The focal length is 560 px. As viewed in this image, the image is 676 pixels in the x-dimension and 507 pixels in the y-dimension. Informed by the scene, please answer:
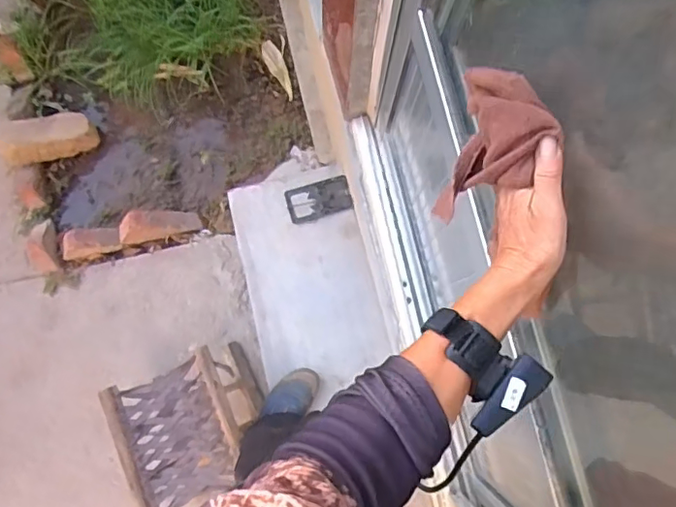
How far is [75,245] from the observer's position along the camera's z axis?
151.7 centimetres

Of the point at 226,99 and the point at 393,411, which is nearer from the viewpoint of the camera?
the point at 393,411

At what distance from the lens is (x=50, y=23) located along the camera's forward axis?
1.52 meters

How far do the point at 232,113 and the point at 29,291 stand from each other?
73.8 cm

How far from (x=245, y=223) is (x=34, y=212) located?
61.1 centimetres

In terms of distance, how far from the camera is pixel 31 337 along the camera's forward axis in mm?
1494

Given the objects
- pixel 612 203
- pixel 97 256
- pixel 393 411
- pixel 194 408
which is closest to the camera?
pixel 393 411

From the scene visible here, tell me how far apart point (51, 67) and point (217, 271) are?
0.74 metres

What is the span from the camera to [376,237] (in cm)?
119.5

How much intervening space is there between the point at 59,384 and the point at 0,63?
0.89 m

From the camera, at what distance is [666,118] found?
166.5 centimetres

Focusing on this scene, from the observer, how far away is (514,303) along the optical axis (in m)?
0.42

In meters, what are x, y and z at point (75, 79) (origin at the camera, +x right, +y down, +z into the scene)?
(-0.737, -0.487, 1.554)

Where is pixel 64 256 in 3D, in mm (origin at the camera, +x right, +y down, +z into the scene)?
(-741, 8, 1504)

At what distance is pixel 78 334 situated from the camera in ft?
4.94

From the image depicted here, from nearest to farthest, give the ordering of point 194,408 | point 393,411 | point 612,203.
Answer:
point 393,411
point 194,408
point 612,203

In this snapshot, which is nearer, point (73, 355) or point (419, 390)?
point (419, 390)

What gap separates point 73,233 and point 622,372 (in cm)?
143.2

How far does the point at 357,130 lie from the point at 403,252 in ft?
0.94

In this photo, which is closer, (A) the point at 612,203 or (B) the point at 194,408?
(B) the point at 194,408

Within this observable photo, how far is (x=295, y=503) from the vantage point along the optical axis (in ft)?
0.93

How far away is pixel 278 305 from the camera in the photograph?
135.0cm

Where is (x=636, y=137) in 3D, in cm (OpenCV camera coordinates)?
(93.7, -36.5, 174.0)
